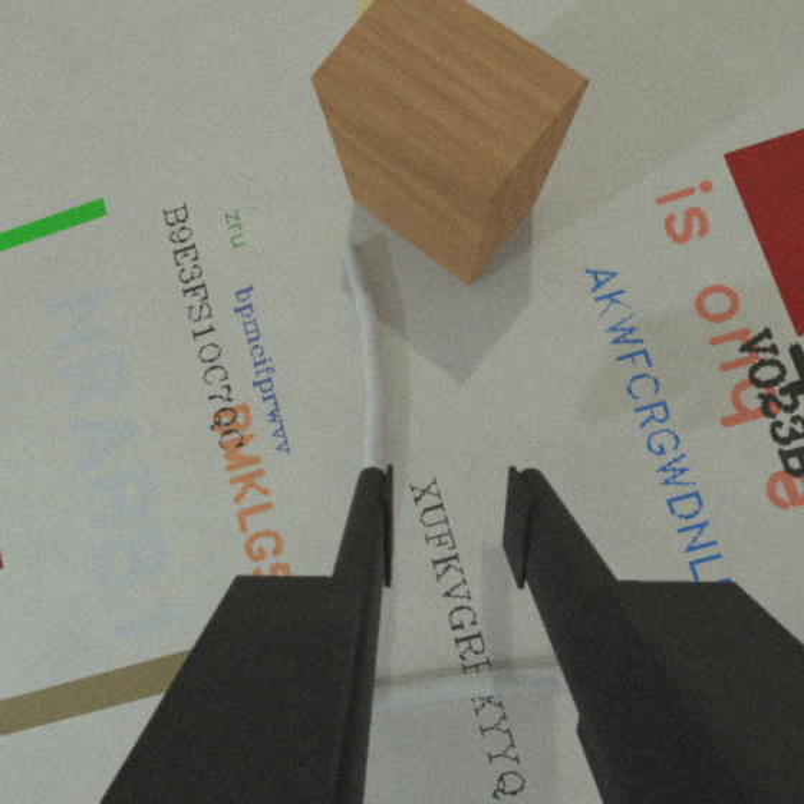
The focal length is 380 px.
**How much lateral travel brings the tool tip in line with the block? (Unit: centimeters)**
0.2 cm left.

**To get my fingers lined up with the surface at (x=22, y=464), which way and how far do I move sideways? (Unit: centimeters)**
Probably 15.0 cm left.

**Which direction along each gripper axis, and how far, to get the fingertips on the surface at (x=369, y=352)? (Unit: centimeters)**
Approximately 2.3 cm left, 3.0 cm up and 4.3 cm forward.

